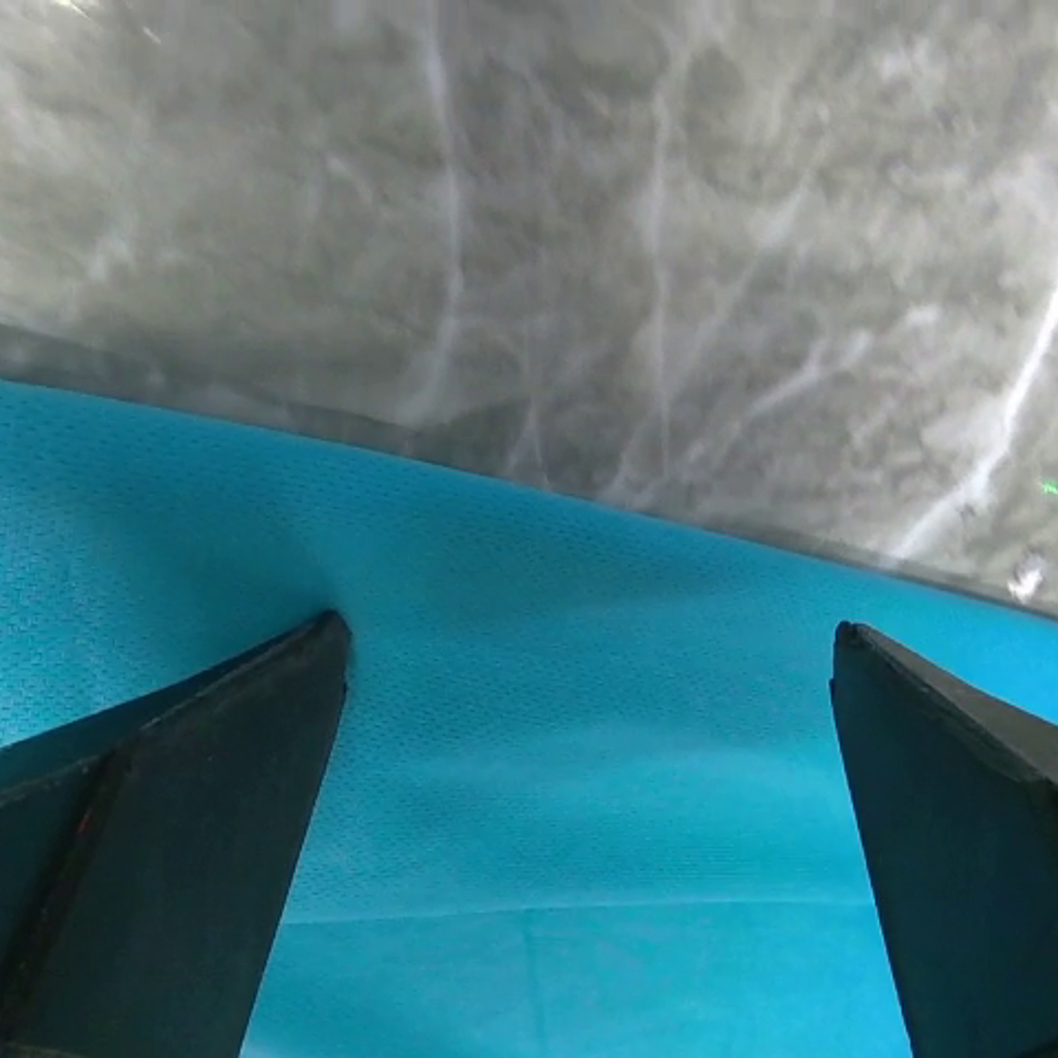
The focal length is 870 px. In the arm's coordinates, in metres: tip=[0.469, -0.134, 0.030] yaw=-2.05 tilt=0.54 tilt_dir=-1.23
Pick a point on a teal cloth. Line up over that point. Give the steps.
Teal cloth: at (583, 849)
Going straight down, the gripper lands at: (560, 602)
Error right in the picture ≈ 0.004 m
Error up in the picture ≈ -0.069 m
Picture right, in the arm's axes = (cos(yaw), sin(yaw)) = (cos(-2.05), sin(-2.05)) = (-0.461, -0.887)
Picture up, in the arm's axes = (-sin(yaw), cos(yaw)) = (0.887, -0.461)
Move = error right × picture right + error up × picture up = 0.004 × (-0.461, -0.887) + (-0.069) × (0.887, -0.461) = (-0.063, 0.028) m
Target = tip + move = (0.469, -0.134) + (-0.063, 0.028) = (0.406, -0.106) m
Length of the move = √((-0.063)² + 0.028²) = 0.069 m
Lined up before the move (within 0.02 m)? 0.069 ≥ 0.02, so no
